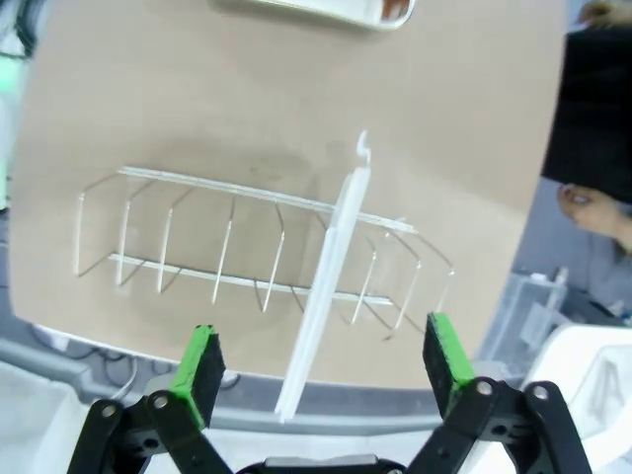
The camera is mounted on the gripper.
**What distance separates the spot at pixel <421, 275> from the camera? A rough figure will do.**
40 cm.

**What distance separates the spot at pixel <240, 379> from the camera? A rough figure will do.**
148 cm.

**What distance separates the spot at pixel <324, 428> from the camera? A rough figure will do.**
159 cm.

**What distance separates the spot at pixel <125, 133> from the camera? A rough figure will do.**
29 cm.

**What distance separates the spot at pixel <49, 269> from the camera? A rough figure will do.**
31 cm.

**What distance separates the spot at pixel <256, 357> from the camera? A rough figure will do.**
39 cm.

